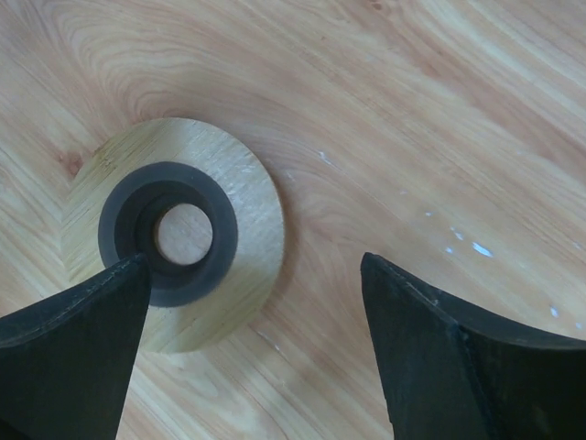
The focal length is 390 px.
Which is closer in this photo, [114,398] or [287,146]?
[114,398]

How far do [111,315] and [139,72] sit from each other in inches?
5.28

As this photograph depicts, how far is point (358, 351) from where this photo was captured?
0.588 ft

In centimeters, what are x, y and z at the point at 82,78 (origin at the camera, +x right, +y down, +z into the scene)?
(-10.9, -7.3, 19.2)

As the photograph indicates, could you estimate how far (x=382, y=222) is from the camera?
18.1cm

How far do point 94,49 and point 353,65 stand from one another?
5.17 inches

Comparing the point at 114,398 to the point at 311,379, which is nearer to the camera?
the point at 114,398

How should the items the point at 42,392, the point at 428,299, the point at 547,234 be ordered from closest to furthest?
the point at 42,392 → the point at 428,299 → the point at 547,234

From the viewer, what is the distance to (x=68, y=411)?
83 millimetres

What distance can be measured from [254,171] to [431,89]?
0.090 meters

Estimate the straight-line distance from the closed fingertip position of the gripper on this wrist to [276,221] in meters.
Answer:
0.024

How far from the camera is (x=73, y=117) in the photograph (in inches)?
7.55

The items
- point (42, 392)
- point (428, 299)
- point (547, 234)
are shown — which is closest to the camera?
point (42, 392)

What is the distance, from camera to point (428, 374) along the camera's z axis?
0.095 meters

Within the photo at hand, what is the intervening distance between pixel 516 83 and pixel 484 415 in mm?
156

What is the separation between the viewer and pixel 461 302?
10.1 centimetres

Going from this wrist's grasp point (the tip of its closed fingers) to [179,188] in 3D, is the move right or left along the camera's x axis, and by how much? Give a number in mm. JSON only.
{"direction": "left", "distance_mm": 30}

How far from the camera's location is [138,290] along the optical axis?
13.1cm

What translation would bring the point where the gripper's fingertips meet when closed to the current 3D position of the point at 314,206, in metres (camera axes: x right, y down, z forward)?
(0.029, -0.023, 0.035)

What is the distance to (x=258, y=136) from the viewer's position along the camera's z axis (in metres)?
0.186

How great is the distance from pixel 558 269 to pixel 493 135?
0.206ft

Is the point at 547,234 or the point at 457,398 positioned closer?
the point at 457,398

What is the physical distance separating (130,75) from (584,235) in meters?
0.219

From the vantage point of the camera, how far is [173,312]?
0.527ft

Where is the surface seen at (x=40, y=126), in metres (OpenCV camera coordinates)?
(-0.132, -0.049, 0.193)

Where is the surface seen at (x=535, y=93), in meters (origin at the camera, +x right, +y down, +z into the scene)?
(0.104, -0.055, 0.179)

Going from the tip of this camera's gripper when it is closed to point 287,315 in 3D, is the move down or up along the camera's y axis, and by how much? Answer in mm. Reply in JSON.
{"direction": "down", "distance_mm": 27}
